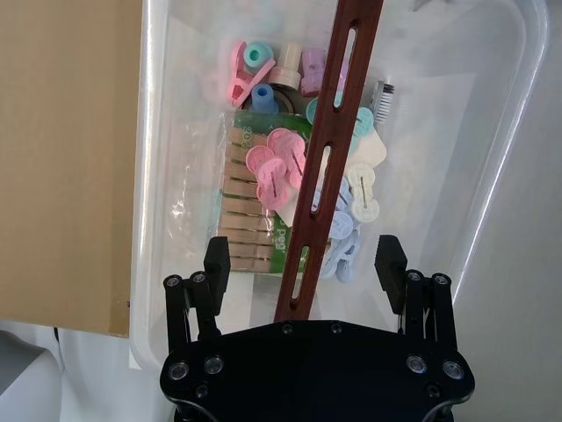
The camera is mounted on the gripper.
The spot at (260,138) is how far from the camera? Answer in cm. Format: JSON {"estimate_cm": 32.2}
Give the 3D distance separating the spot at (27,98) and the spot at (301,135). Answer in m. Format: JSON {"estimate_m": 0.291}
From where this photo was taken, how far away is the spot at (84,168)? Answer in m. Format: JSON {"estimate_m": 0.381}
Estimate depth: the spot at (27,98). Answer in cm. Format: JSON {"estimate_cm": 35.8}
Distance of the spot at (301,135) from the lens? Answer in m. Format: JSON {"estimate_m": 0.322}
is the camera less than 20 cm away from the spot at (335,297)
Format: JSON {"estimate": false}
